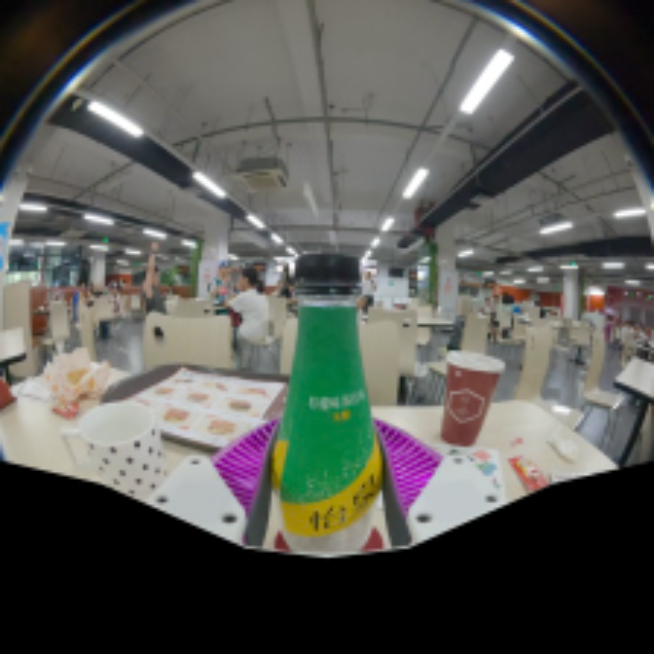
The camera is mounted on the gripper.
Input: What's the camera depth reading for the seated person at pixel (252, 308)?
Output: 2.50m
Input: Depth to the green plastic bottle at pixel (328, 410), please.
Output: 0.09m
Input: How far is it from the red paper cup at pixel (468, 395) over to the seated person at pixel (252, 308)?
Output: 2.41m
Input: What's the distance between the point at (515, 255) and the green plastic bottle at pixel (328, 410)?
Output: 8.45m
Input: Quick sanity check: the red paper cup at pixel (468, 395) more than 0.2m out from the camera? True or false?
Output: true
